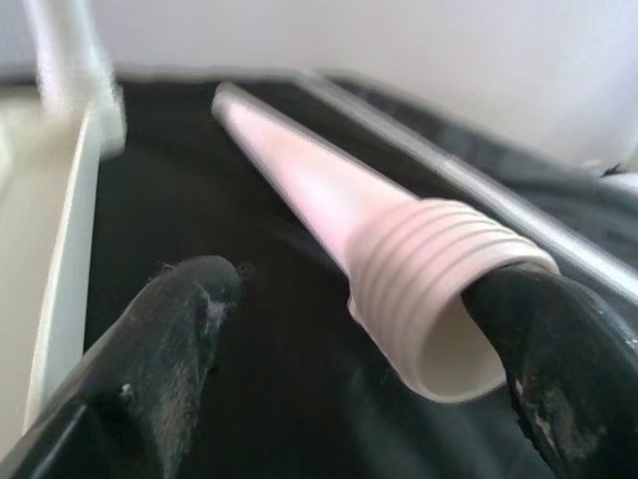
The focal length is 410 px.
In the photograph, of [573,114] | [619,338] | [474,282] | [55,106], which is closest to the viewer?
[619,338]

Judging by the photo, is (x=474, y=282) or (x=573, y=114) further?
(x=573, y=114)

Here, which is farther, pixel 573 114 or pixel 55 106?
pixel 573 114

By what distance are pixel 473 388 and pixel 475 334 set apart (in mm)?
15

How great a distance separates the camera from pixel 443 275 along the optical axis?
87mm

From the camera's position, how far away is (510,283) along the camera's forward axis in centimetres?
7.8

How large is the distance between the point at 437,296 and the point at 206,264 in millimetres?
51

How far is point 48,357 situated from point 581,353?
0.11m

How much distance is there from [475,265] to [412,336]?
0.84 inches

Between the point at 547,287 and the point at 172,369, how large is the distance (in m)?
0.07

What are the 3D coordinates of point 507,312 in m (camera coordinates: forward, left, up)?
(0.077, -0.036, -0.015)

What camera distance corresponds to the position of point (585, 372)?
0.06m

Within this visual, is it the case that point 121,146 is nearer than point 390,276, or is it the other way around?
point 390,276

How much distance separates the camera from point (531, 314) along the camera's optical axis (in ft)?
0.23

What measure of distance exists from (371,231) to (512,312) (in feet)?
0.15

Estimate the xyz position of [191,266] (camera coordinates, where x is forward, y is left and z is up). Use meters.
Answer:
(0.087, 0.027, -0.007)

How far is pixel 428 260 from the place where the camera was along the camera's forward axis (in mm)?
91

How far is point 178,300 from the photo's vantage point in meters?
0.07

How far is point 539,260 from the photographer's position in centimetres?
8.7

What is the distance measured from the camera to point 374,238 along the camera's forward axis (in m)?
0.11

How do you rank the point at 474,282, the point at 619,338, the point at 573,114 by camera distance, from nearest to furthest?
1. the point at 619,338
2. the point at 474,282
3. the point at 573,114

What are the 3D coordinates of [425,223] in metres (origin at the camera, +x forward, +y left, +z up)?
(0.098, -0.026, 0.003)

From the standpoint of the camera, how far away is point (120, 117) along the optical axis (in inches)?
10.89
